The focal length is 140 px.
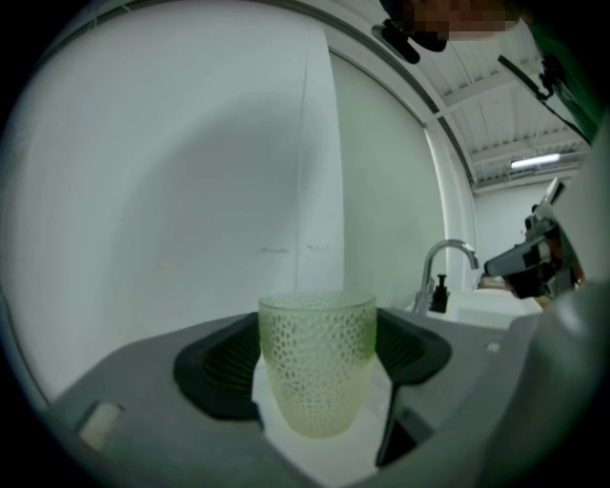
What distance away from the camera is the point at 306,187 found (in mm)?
284

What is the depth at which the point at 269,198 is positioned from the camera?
0.24 meters

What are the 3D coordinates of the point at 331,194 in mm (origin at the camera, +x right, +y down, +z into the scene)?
(52, -109, 318)

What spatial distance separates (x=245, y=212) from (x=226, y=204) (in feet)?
0.11

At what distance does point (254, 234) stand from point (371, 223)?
0.53 meters

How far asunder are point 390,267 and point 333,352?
69.8 cm

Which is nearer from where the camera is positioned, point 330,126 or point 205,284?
point 205,284

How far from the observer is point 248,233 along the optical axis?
0.731ft

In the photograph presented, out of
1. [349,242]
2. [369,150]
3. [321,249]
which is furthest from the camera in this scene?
[369,150]

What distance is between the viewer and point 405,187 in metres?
0.80

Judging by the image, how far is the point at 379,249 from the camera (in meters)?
0.62

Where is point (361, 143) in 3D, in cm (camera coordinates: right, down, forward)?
(27.0, -50.4, 62.3)

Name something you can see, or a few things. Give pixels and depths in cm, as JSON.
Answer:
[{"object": "cup", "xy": [315, 362], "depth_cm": 7.5}]

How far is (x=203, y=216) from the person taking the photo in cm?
19.1

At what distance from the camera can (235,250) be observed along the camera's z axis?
0.21m

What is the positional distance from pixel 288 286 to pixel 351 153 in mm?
626

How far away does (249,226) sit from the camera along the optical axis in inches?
8.83
